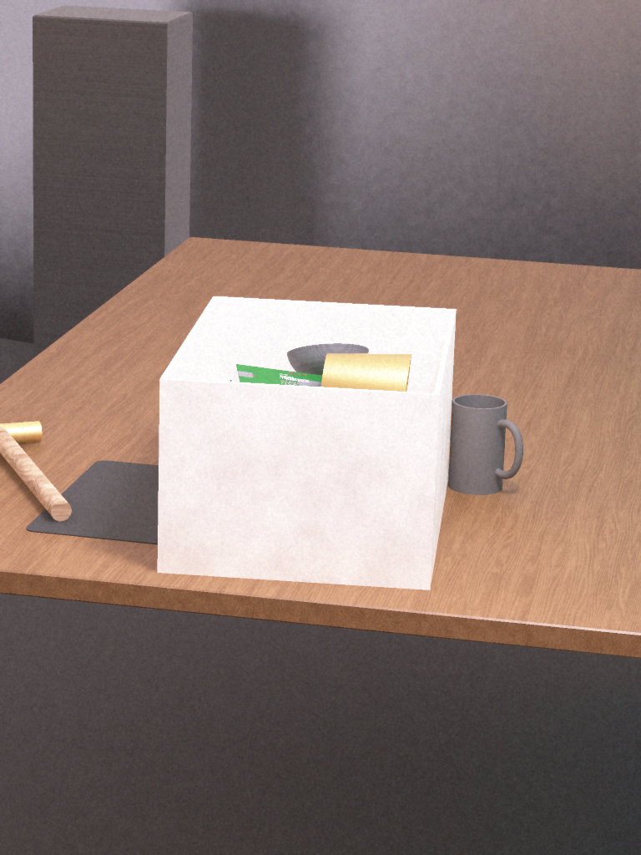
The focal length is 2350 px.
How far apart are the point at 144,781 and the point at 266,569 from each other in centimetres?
137.5

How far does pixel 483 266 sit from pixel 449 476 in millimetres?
1297

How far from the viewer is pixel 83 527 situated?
8.913 feet

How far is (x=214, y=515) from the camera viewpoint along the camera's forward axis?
2.56 metres

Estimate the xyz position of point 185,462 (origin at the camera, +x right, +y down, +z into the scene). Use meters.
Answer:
(-0.146, 0.038, 2.543)

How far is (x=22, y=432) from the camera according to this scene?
3.02m

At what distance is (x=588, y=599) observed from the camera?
254.4 cm

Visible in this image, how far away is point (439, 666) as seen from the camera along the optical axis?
4.38m

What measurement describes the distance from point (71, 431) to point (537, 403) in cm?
66.5

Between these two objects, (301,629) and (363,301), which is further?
(301,629)

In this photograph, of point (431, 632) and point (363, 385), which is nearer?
point (431, 632)

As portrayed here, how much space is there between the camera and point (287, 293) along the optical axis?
12.805 feet

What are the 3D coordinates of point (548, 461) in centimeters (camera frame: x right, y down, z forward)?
(29.4, 4.4, 303.1)

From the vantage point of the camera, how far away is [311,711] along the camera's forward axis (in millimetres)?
4154

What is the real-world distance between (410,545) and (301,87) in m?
3.59

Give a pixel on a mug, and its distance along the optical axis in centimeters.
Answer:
(481, 445), 286.7 centimeters

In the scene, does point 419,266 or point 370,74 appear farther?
point 370,74

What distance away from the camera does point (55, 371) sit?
3.38 meters
